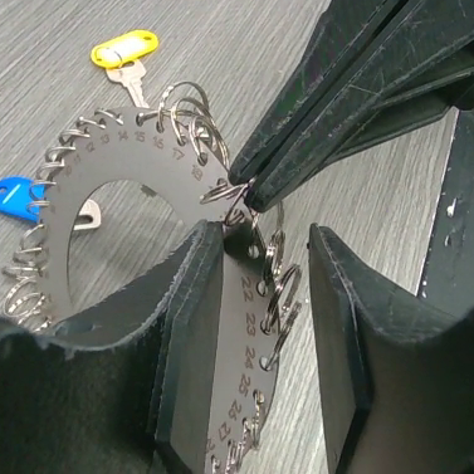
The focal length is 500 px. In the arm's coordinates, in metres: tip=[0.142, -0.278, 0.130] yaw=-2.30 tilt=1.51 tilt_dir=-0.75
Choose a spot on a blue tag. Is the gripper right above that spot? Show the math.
Blue tag: at (8, 194)
Where the gripper would land: (265, 235)
Offset right in the picture ≈ -0.116 m
Offset up in the picture ≈ 0.070 m
Picture right, in the arm's axes = (cos(yaw), sin(yaw)) = (cos(-2.30), sin(-2.30)) = (-0.666, -0.746)
Picture up, in the arm's axes = (-sin(yaw), cos(yaw)) = (0.746, -0.666)
Move = offset right × picture right + offset up × picture up = -0.116 × (-0.666, -0.746) + 0.070 × (0.746, -0.666) = (0.129, 0.040) m
New position = tip + move = (0.142, -0.278) + (0.129, 0.040) = (0.271, -0.238) m
Distance to move = √(0.129² + 0.040²) = 0.135 m
Lined up (within 0.02 m)? 0.135 ≥ 0.02, so no
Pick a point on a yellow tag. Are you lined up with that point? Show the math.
Yellow tag: at (137, 43)
Where the gripper would land: (265, 235)
Offset right in the picture ≈ -0.069 m
Offset up in the picture ≈ 0.196 m
Picture right, in the arm's axes = (cos(yaw), sin(yaw)) = (cos(-2.30), sin(-2.30)) = (-0.666, -0.746)
Picture up, in the arm's axes = (-sin(yaw), cos(yaw)) = (0.746, -0.666)
Move = offset right × picture right + offset up × picture up = -0.069 × (-0.666, -0.746) + 0.196 × (0.746, -0.666) = (0.192, -0.079) m
New position = tip + move = (0.142, -0.278) + (0.192, -0.079) = (0.334, -0.357) m
Distance to move = √(0.192² + (-0.079)²) = 0.208 m
Lined up (within 0.02 m)? 0.208 ≥ 0.02, so no
